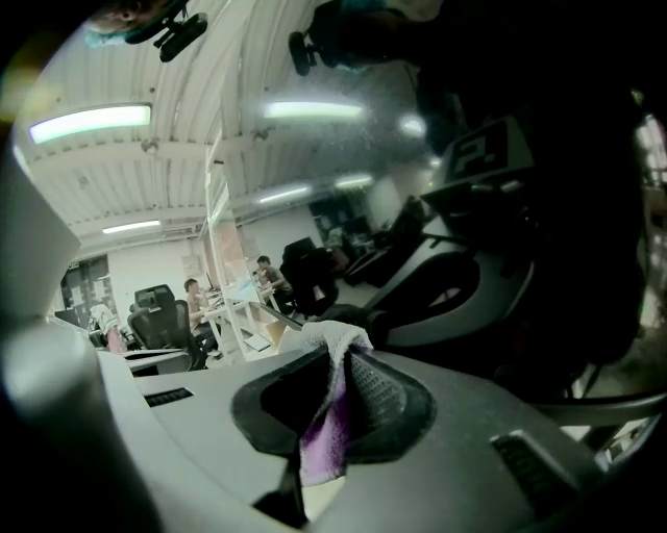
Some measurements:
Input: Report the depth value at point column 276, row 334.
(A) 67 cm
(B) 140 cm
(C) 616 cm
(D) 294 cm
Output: A
